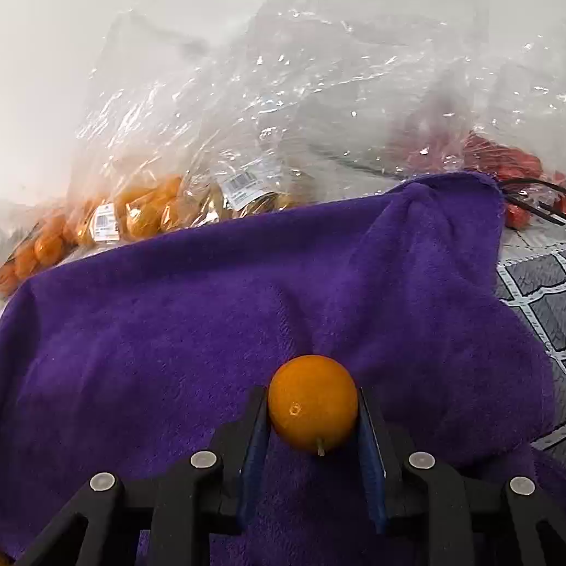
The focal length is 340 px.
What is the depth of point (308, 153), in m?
0.23
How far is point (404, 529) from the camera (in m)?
0.06
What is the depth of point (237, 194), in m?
0.24
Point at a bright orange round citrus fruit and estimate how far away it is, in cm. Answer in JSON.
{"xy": [313, 402], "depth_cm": 9.9}
